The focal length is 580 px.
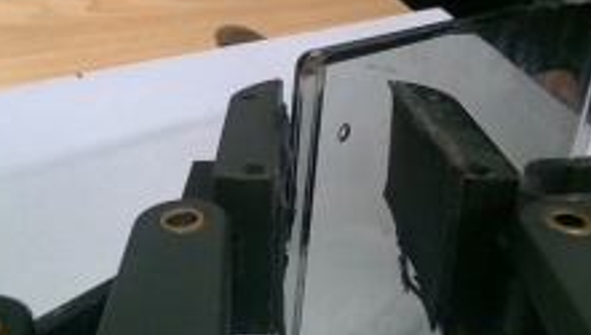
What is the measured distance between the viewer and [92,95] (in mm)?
284

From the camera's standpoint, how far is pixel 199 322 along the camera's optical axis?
0.057 metres

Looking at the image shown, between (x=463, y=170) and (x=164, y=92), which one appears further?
(x=164, y=92)

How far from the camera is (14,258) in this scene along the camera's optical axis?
0.209m

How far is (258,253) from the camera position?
0.083m

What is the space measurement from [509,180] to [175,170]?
214 millimetres

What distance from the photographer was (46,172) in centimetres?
24.1

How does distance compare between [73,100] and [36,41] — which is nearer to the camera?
[73,100]

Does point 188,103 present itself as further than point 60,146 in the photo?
Yes

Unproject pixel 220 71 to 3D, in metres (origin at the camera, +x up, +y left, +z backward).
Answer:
(0.058, 0.045, -0.342)

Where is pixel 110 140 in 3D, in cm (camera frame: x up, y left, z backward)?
(1.3, 8.6, -26.8)

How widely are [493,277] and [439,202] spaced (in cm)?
1.2

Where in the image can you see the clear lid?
(359, 196)

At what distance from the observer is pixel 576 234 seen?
70 millimetres

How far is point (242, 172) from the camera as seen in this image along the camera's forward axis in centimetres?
8.2

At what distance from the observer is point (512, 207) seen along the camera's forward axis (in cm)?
7.7

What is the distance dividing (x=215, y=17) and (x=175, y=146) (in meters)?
0.172

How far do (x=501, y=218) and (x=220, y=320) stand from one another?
0.133 feet
